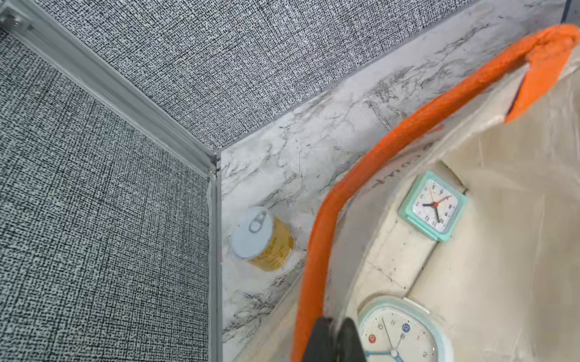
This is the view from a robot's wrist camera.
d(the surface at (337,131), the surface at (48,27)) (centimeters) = 45.1
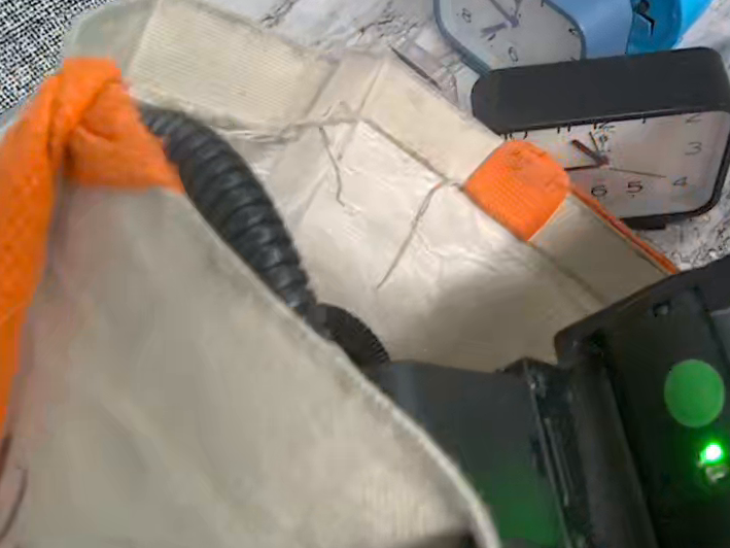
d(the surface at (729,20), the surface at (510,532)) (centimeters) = 45.0
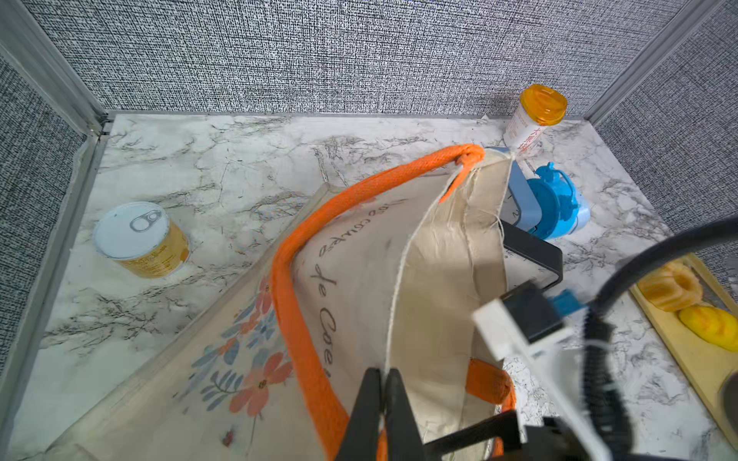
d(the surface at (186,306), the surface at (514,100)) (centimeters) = 79.5
